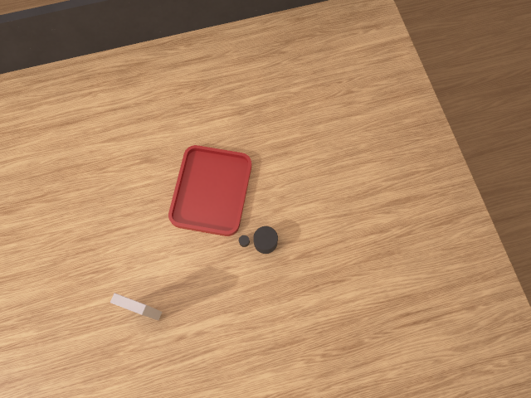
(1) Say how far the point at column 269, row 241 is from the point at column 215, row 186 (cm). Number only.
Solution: 16.8
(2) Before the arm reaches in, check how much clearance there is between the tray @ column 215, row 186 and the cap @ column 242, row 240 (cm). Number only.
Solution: 1.4
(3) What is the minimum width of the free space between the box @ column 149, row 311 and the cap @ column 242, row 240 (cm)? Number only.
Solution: 19.0
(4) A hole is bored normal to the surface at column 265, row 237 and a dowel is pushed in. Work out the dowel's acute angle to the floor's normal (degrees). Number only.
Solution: 0
